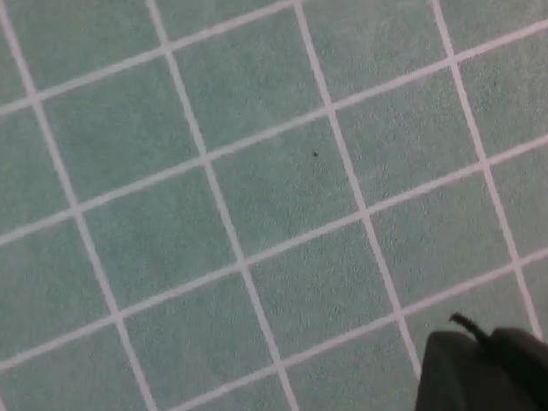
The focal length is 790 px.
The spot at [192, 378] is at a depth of 29 cm.
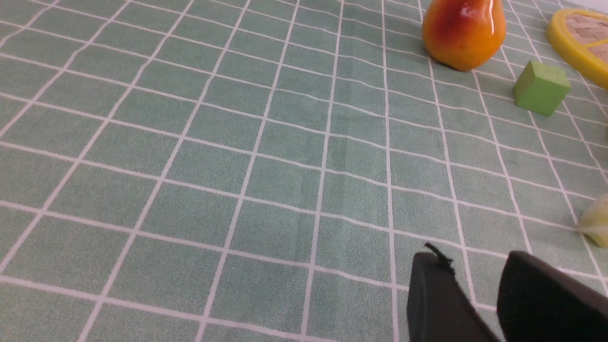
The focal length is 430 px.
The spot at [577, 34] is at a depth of 53 cm.
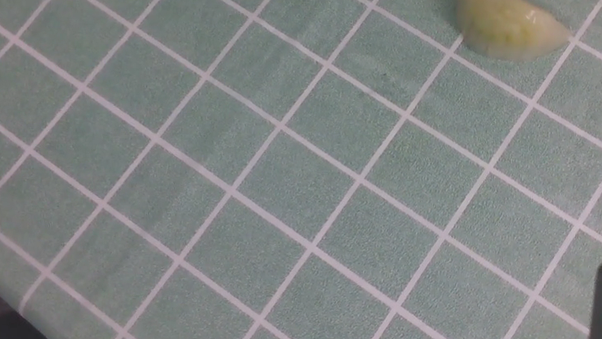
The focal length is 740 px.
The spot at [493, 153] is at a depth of 35 cm.
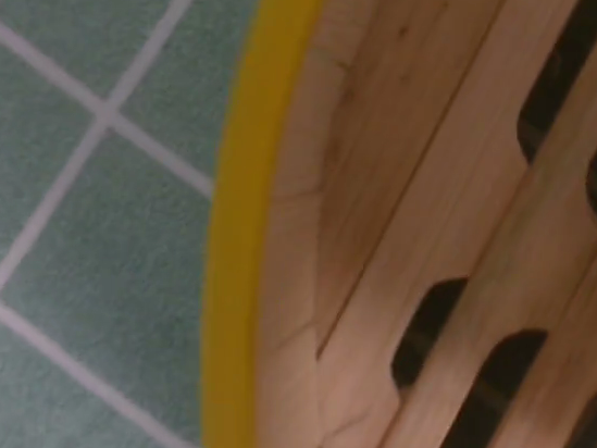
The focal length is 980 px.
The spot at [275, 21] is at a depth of 11 cm.
